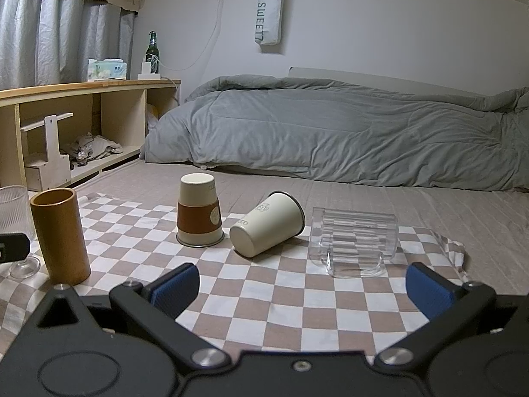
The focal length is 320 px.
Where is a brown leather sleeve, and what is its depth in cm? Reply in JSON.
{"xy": [196, 220], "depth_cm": 48.3}
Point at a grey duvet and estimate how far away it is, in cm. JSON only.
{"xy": [309, 128], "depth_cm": 118.8}
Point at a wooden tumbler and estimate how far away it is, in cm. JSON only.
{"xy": [53, 208], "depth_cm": 30.1}
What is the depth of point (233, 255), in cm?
47.6
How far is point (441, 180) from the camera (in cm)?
115.0
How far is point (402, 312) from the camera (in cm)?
36.6
